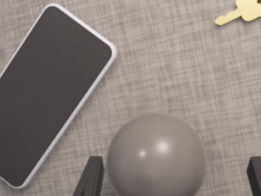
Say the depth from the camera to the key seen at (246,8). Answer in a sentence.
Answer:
The key seen at (246,8) has a depth from the camera of 21.6cm.
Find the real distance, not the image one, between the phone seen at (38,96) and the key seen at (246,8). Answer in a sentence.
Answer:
The key seen at (246,8) lies at a distance from the phone seen at (38,96) of about 17.1cm.
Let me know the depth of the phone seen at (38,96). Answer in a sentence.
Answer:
In this image, the depth of the phone seen at (38,96) is roughly 25.1cm.
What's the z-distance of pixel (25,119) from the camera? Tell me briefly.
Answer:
Pixel (25,119) is at a depth of 25.5cm.
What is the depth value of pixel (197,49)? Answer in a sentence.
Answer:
From the look of it, pixel (197,49) is 22.9cm from the camera.
